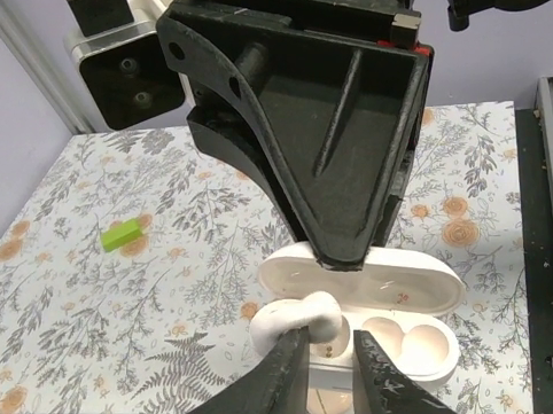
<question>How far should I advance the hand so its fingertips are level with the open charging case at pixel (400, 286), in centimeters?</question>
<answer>1.6</answer>
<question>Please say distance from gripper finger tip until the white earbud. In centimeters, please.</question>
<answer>1.5</answer>
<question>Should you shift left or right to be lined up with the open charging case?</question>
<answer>right</answer>
